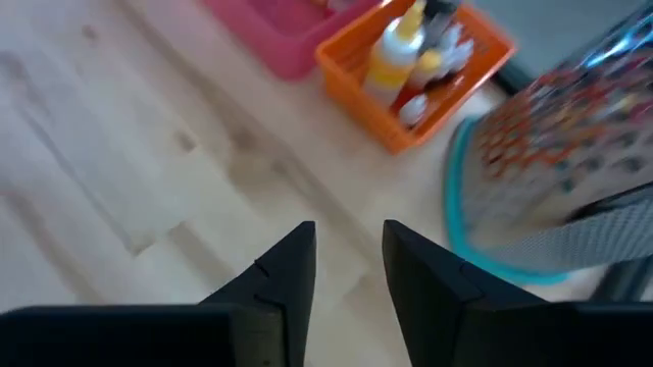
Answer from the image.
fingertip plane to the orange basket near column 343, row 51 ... 21 cm
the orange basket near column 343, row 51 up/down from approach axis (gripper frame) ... 6 cm up
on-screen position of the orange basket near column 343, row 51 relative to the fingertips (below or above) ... above
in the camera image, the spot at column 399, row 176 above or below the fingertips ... above
